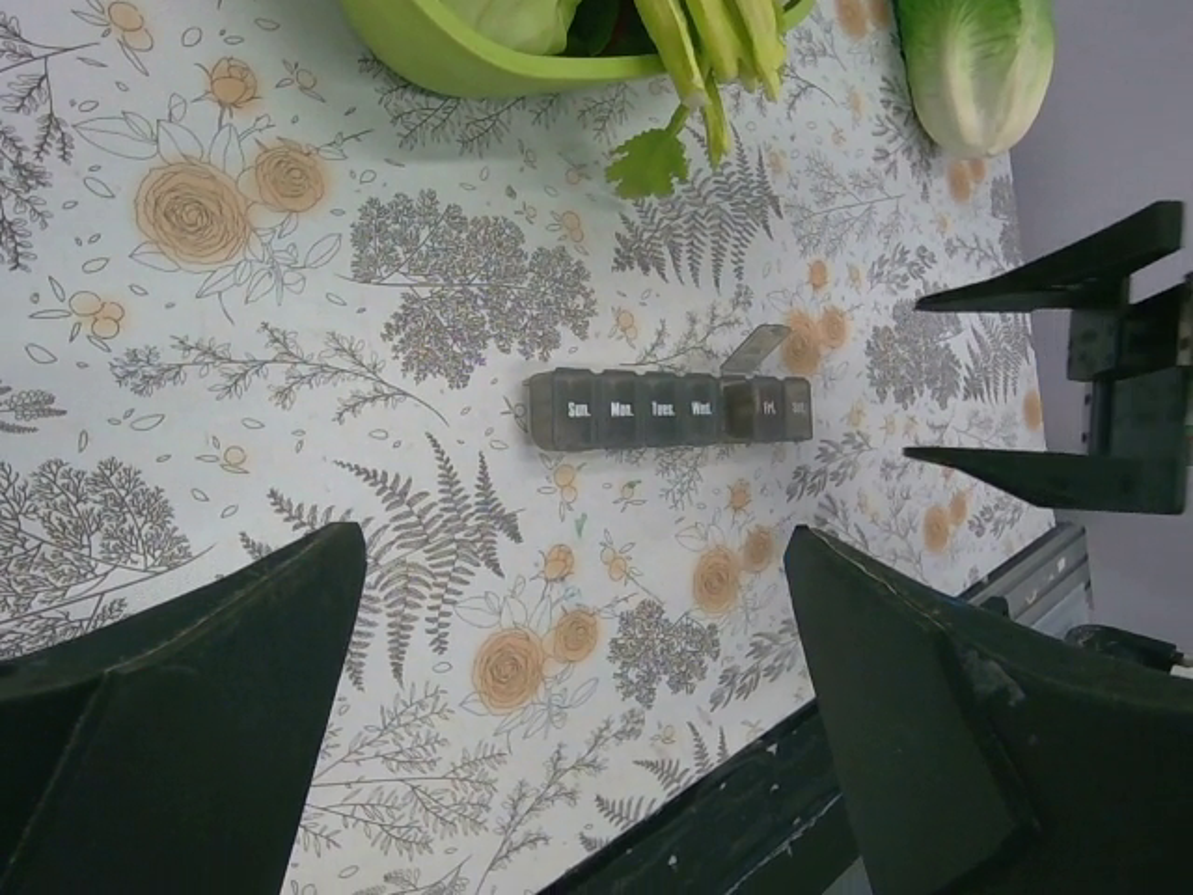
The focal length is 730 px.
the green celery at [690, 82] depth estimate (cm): 29.4
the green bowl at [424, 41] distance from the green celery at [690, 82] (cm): 10.6
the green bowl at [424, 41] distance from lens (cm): 26.7
